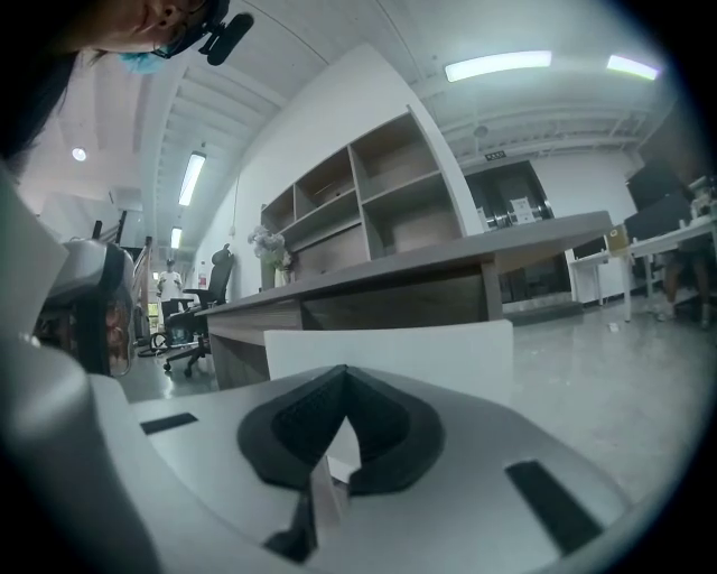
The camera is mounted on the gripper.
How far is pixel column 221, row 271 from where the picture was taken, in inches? ~54.5 in.
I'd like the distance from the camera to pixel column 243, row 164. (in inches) ~63.5 in.
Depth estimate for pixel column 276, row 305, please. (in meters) ~0.249 m.
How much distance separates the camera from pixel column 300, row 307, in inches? ~8.6 in.
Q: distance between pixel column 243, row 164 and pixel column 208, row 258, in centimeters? ~158.8 cm.
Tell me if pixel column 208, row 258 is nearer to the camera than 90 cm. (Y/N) N.
